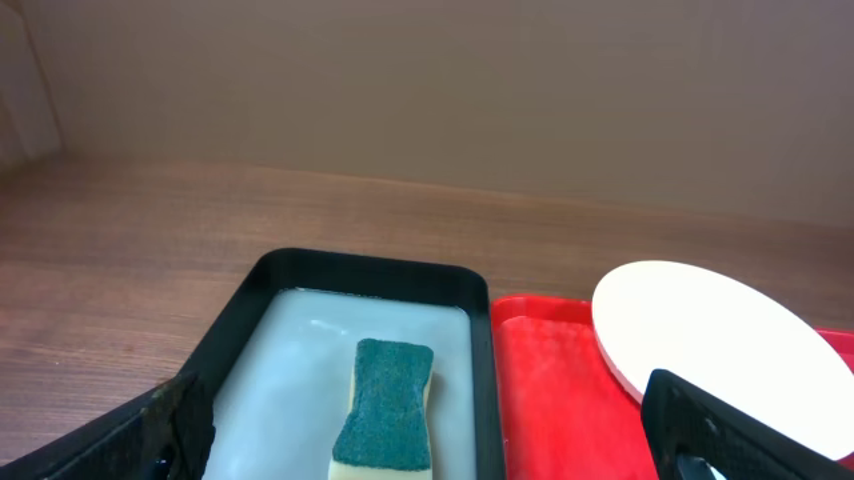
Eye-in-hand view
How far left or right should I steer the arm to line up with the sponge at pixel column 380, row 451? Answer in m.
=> 0.025 m left.
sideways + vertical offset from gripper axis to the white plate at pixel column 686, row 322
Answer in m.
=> 0.226 m right, 0.157 m down.
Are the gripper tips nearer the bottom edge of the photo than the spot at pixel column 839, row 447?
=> No.
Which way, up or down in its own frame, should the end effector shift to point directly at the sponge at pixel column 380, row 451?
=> Down.
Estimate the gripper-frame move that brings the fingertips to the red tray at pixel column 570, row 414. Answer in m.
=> 0.099 m right, 0.166 m down, 0.145 m forward.
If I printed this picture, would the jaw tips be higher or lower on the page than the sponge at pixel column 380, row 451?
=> Higher.
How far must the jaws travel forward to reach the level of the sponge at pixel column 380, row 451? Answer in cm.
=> 8.7 cm.
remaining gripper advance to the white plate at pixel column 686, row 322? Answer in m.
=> 0.237 m.
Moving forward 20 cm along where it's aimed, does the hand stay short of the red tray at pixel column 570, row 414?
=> No.
